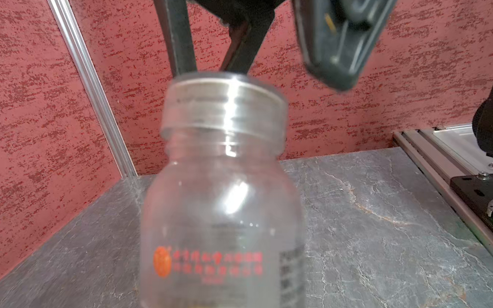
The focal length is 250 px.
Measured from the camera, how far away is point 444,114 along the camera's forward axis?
22.50 inches

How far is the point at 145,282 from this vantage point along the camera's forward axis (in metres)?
0.06

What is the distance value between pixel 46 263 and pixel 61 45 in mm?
499

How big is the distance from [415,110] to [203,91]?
631mm

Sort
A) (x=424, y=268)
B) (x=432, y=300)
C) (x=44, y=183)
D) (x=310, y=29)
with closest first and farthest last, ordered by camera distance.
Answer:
(x=310, y=29) → (x=432, y=300) → (x=424, y=268) → (x=44, y=183)

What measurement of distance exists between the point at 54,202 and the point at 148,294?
2.075ft

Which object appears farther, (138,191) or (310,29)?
(138,191)

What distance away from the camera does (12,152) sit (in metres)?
0.46

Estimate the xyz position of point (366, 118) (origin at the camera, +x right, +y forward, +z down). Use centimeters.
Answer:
(26.4, 60.0, -7.0)

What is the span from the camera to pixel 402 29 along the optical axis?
52.8 centimetres

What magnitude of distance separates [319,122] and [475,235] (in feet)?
1.17

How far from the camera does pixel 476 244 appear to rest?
11.67 inches

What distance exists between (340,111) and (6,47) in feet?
2.37

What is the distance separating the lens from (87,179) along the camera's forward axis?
626mm

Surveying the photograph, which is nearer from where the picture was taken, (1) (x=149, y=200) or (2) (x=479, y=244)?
(1) (x=149, y=200)

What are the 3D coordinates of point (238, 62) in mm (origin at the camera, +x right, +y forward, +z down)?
(-5, 125, -41)

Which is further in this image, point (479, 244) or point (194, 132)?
point (479, 244)

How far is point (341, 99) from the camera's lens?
1.944 ft

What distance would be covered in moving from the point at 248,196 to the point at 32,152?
638 millimetres

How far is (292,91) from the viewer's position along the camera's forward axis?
0.60 meters

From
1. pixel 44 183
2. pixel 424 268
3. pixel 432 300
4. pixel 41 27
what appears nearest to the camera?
pixel 432 300

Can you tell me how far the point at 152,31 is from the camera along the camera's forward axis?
60.8 cm

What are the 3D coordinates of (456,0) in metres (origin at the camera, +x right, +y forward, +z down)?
(0.364, 0.501, -0.247)
